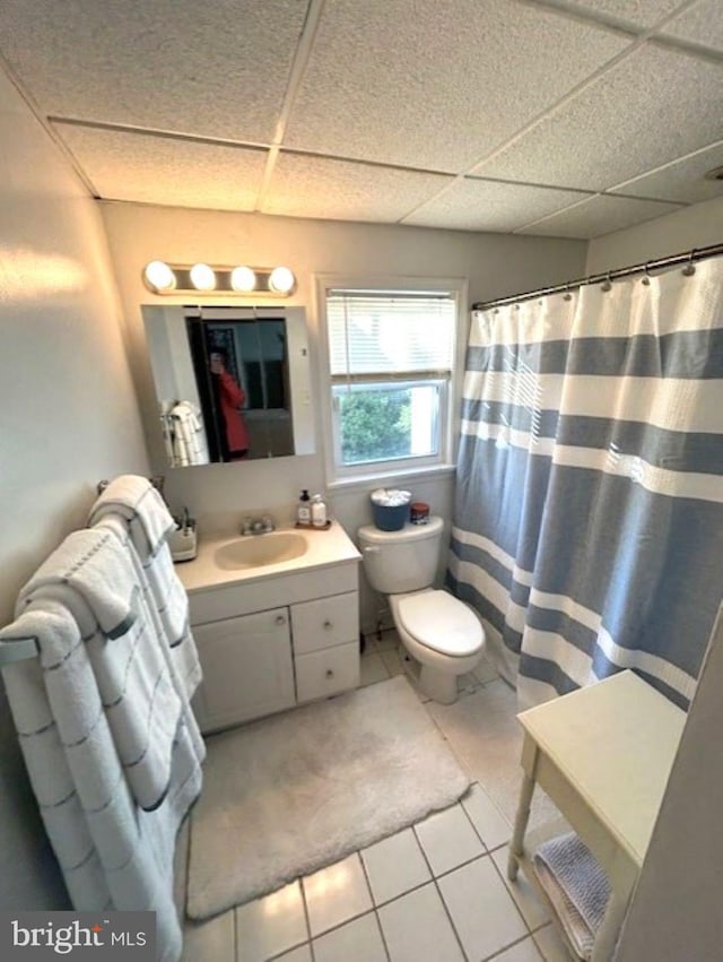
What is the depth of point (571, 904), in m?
1.02
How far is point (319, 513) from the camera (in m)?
1.82
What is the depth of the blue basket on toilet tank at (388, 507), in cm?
190.1
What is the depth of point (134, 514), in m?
0.94
